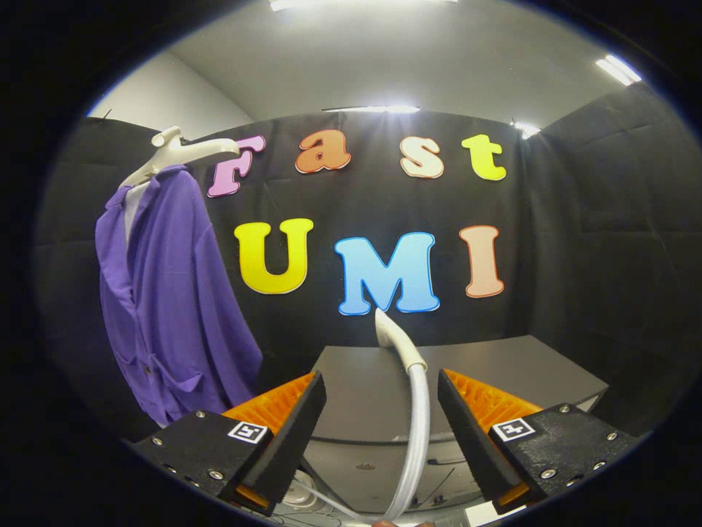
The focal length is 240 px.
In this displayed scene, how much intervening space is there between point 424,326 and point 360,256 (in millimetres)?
362

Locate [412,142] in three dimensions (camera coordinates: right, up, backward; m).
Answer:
(0.236, 0.577, -0.848)

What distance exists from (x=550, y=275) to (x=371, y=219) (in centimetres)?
73.3

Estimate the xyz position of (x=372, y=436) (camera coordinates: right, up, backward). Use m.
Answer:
(0.018, -0.245, -0.222)

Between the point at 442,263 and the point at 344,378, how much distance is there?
58.2cm

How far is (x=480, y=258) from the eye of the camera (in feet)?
2.555

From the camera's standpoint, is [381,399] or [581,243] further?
[581,243]

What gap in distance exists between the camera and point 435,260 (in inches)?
31.42

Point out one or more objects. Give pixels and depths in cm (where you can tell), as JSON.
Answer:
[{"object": "white steamer hose", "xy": [417, 424]}, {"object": "grey table", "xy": [490, 373], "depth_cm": 33.1}, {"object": "white hanger", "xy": [179, 150]}, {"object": "purple shirt", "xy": [168, 293]}]

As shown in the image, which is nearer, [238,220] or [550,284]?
[550,284]

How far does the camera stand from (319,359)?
18.27 inches

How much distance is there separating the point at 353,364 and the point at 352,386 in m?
0.084

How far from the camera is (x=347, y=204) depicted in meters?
0.858

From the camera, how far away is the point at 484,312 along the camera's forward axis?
2.496ft

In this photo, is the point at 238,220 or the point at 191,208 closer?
the point at 191,208

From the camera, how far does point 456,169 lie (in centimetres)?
82.0

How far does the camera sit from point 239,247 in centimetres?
87.2

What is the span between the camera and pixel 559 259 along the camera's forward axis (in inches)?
25.64
